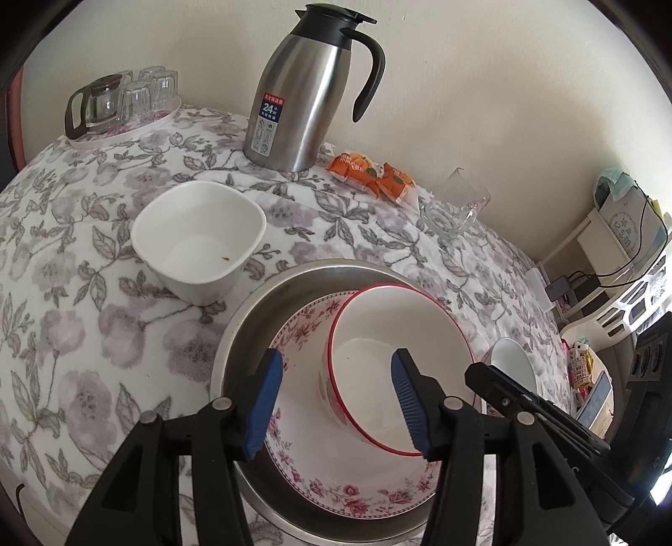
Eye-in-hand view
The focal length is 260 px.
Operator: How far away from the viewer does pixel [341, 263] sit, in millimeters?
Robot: 221 millimeters
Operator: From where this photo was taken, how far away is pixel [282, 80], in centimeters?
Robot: 25.3 centimeters
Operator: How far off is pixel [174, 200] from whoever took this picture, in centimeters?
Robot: 19.9 centimeters
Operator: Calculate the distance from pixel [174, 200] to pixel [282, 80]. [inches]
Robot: 8.5 inches
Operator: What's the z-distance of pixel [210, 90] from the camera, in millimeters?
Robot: 391 millimeters
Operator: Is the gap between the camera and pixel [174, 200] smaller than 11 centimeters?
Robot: no
